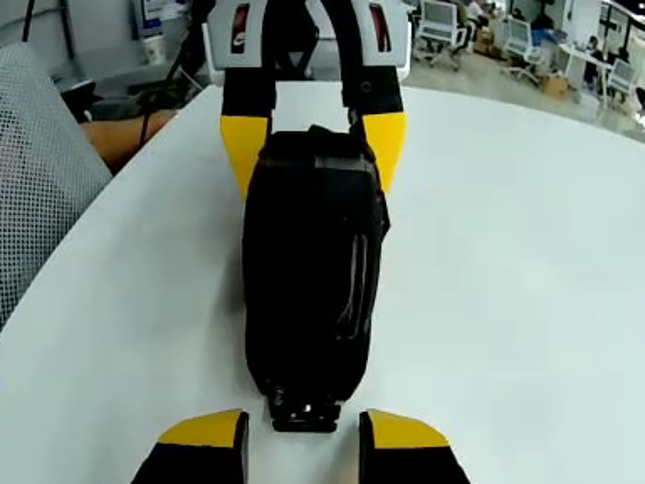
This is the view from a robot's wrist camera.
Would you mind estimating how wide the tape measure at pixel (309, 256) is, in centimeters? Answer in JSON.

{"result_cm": 4.6}

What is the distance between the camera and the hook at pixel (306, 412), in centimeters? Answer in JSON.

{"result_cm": 12.2}

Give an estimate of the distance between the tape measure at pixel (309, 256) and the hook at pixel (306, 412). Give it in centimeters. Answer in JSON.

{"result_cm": 6.1}

